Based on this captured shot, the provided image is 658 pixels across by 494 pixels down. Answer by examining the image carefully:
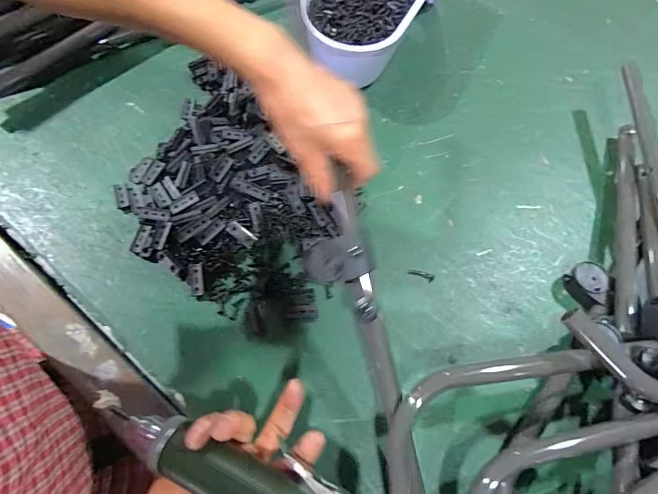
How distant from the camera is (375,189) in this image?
0.502 meters

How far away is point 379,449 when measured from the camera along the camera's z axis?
36.9cm

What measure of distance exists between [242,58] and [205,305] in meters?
0.255

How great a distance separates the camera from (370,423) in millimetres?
379

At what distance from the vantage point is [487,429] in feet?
1.265

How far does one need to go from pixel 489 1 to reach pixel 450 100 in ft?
0.866

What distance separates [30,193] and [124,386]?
0.896ft

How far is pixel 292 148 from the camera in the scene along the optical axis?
1.051 ft

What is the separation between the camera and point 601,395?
40.6 centimetres

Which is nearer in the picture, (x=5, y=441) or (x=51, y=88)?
(x=5, y=441)

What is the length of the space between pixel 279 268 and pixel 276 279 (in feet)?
0.046

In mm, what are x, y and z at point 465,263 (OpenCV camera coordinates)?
(166, 20, 468)

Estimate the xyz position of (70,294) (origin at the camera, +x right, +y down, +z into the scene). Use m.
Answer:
(-0.281, 0.051, 0.419)

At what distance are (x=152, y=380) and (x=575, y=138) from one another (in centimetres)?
63.4

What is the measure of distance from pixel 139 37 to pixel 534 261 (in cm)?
63.3

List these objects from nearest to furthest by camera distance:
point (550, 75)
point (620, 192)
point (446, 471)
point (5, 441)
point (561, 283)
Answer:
point (5, 441) → point (446, 471) → point (561, 283) → point (620, 192) → point (550, 75)

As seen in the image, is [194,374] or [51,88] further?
[51,88]

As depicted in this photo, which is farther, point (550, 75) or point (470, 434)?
point (550, 75)

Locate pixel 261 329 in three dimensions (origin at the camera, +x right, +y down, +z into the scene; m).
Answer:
(-0.072, 0.088, 0.412)

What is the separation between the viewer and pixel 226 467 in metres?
0.283

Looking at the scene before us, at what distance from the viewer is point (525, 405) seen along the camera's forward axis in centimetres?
39.7

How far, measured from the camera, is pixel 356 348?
41.3 centimetres

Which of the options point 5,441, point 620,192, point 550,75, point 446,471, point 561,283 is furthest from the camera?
point 550,75
